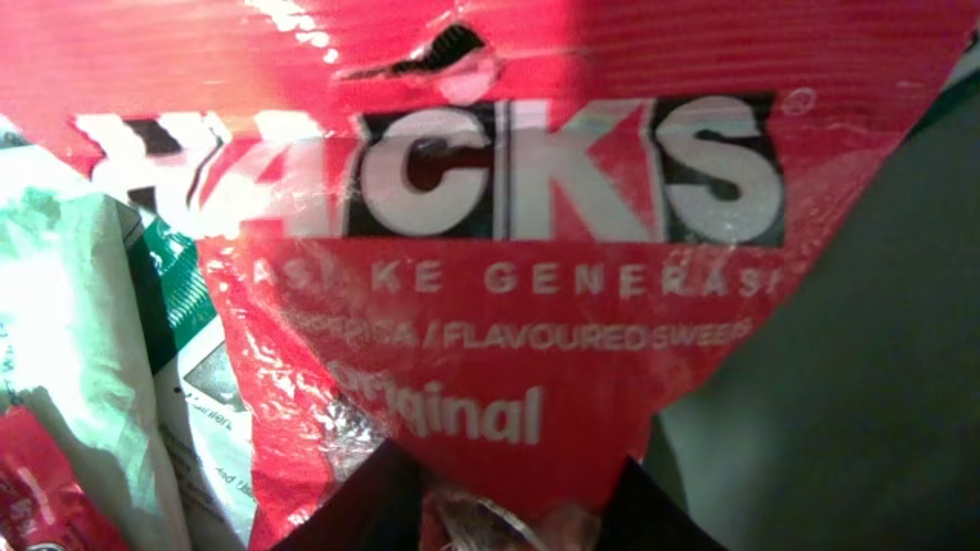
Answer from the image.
lateral correction for the green-and-white packet at (106,352) (millimetres; positive means right):
-70
up-down alignment to the green-and-white packet at (106,352), tool frame (millimetres; positive means down):
-20
distance from camera to the green-and-white packet at (106,352) (millimetres):
90
